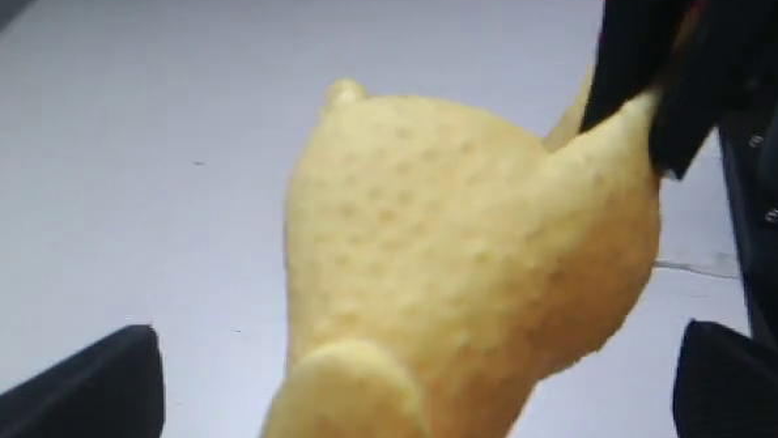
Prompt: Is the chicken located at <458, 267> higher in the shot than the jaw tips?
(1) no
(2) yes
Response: (2) yes

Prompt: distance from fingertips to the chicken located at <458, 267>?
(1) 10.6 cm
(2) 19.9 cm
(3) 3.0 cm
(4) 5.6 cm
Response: (3) 3.0 cm

